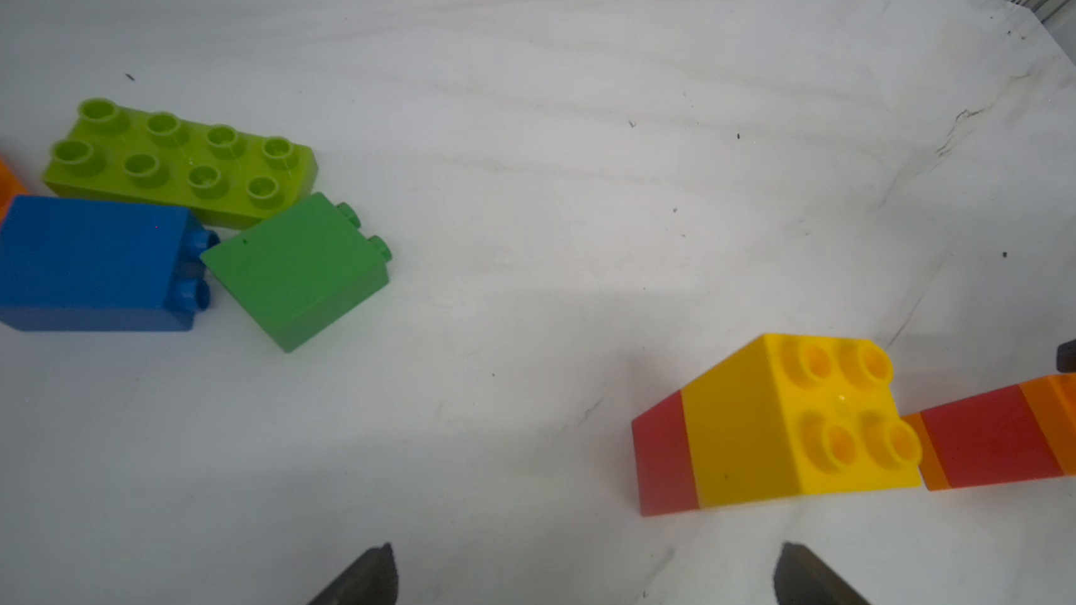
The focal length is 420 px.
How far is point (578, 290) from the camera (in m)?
0.172
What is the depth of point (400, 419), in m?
0.135
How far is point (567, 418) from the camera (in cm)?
15.1
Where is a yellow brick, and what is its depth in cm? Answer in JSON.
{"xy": [793, 424], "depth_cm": 8.5}
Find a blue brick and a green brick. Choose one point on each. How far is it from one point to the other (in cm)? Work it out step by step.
Blue brick: pixel (92, 266), depth ~ 11.2 cm
Green brick: pixel (297, 266), depth ~ 12.8 cm
Difference across the image ~ 4.4 cm
Depth difference = 12.8 - 11.2 = 1.6 cm
Distance = sqrt(difference across the image**2 + depth difference**2) = sqrt(4.4**2 + 1.6**2) = 4.7 cm
